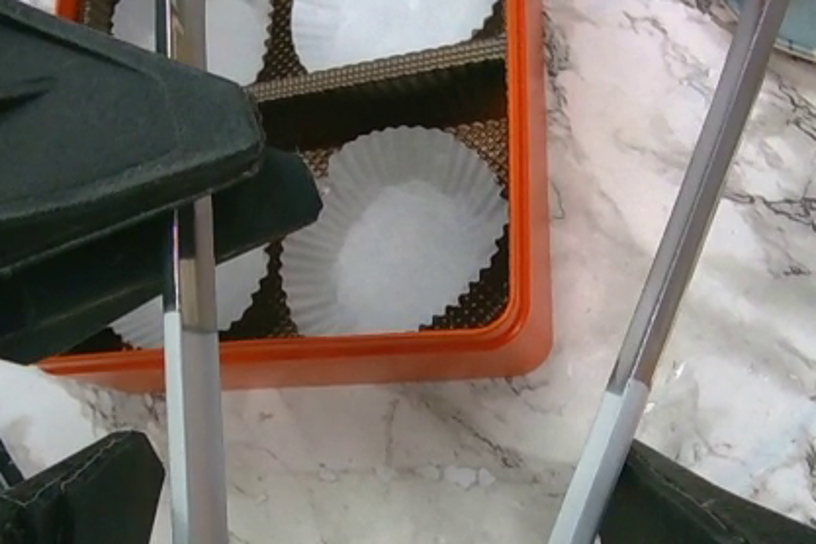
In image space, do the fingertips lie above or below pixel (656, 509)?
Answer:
The fingertips appear above pixel (656, 509) in the picture.
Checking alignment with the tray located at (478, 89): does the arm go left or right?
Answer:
Relative to the gripper, the tray located at (478, 89) is on the right.
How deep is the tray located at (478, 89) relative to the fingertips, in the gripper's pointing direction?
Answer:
To be level with the tray located at (478, 89), the gripper must still advance 17.3 cm.
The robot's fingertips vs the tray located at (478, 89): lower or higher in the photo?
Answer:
In the photo, the robot's fingertips appear lower than the tray located at (478, 89).
